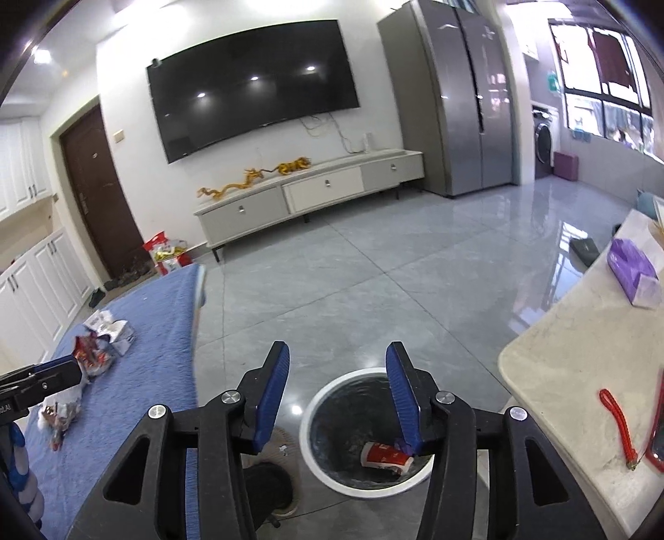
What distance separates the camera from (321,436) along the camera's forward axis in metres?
0.419

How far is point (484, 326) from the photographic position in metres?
0.780

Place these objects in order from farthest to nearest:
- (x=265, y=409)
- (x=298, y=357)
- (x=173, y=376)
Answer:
(x=298, y=357), (x=173, y=376), (x=265, y=409)

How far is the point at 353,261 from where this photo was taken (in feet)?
4.305

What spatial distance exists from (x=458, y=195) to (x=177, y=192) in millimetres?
2234

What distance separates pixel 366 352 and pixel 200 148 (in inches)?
68.65

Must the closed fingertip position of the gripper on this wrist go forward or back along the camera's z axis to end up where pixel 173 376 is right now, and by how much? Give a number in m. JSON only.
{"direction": "forward", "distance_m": 0.130}

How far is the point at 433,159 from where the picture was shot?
177.1 centimetres

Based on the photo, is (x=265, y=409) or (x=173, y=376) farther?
(x=173, y=376)

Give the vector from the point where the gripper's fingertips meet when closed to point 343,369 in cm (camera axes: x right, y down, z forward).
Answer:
(1.9, 23.6, 65.0)

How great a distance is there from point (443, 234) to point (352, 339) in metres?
0.880

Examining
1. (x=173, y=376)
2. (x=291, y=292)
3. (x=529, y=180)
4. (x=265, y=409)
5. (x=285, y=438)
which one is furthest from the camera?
(x=529, y=180)

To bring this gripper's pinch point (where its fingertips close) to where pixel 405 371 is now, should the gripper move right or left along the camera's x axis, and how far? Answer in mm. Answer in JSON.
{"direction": "right", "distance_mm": 25}

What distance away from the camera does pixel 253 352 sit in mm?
922

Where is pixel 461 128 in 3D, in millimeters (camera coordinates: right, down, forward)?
(939, -1163, 1518)

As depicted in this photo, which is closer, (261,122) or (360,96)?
(261,122)

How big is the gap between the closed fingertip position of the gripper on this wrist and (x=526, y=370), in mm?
249

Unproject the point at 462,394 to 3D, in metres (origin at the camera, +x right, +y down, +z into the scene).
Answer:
(0.349, 0.311, 0.604)

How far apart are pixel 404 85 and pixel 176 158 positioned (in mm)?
1865

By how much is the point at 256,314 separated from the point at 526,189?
248.9 cm

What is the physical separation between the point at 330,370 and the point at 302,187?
131.9cm

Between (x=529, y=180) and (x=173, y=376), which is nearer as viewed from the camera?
(x=173, y=376)

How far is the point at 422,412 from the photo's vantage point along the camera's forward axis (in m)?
0.071

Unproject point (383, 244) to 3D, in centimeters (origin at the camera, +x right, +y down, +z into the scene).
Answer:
(25.8, -21.0, 139.8)

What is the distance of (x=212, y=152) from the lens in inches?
61.54

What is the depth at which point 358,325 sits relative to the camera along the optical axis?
92.9 cm

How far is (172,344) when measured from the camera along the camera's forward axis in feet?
1.016
